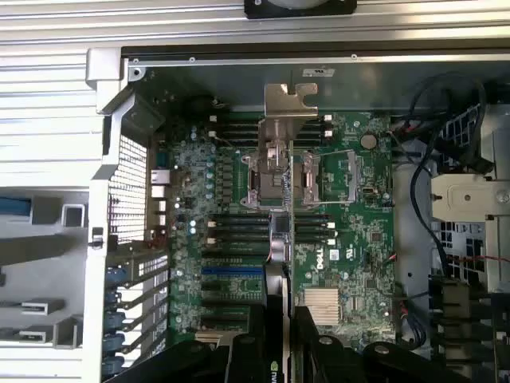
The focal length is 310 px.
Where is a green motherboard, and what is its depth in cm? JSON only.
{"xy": [340, 265], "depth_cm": 38.9}
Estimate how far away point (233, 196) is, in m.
0.407
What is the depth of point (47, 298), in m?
0.424
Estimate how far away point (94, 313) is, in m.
0.255
